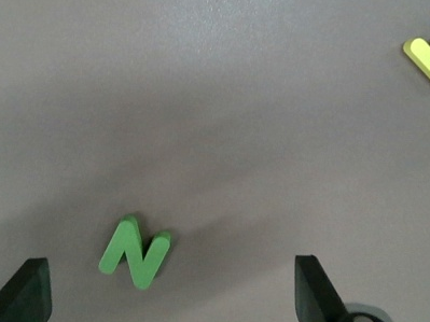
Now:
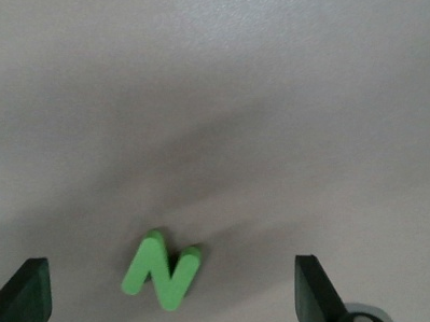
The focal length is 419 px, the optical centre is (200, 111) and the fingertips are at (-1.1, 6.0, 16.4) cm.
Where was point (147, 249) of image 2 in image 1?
[122, 231]
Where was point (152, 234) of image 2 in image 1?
[127, 218]
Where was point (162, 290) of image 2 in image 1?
[135, 269]
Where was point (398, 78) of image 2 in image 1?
[349, 83]
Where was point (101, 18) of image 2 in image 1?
[88, 23]
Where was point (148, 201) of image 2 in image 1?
[135, 200]
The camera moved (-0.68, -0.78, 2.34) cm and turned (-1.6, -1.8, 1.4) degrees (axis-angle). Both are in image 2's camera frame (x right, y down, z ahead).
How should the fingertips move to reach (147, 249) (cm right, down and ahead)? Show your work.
Same point in image 1: (122, 231)
Lens distortion: small
Corrected for the turn = (122, 231) rotated by (1.6, 1.8, -1.4) degrees = (139, 220)
Disparity in y = 220 - 249 = -29 px
Pixels from centre = 220 - 111 = 109 px
Depth = (focal length · move down - pixels from centre · move ahead) / disparity = (419 · (-0.78) - 109 · 2.34) / (-29) = (-326.82 - 255.06) / (-29) = -581.88 / (-29) = 20.1 cm
Right of the camera = (x - centre x) · depth / focal length = (147 - 200) · 20.1 / 419 = -2.5 cm
Down from the camera = (y - centre y) · depth / focal length = (249 - 111) · 20.1 / 419 = 6.6 cm
From the fingertips = (right, down, depth) - fingertips = (-2.5, 6.6, 20.1) - (-1.1, 6.0, 16.4) = (-1.4, 0.6, 3.7) cm
If I closed now, would that point be between the fingertips? no
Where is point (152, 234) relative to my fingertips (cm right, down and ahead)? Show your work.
Same point in image 1: (127, 218)
Lens distortion: small
Corrected for the turn = (127, 218) rotated by (1.6, 1.8, -1.4) degrees = (143, 207)
Disparity in y = 207 - 234 = -27 px
Pixels from centre = 207 - 111 = 96 px
Depth = (focal length · move down - pixels from centre · move ahead) / disparity = (419 · (-0.78) - 96 · 2.34) / (-27) = (-326.82 - 224.64) / (-27) = -551.46 / (-27) = 20.4 cm
Right of the camera = (x - centre x) · depth / focal length = (152 - 200) · 20.4 / 419 = -2.3 cm
Down from the camera = (y - centre y) · depth / focal length = (234 - 111) · 20.4 / 419 = 6.0 cm
From the fingertips = (right, down, depth) - fingertips = (-2.3, 6.0, 20.4) - (-1.1, 6.0, 16.4) = (-1.2, 0.0, 4.0) cm
If I closed now, would that point be between the fingertips? no
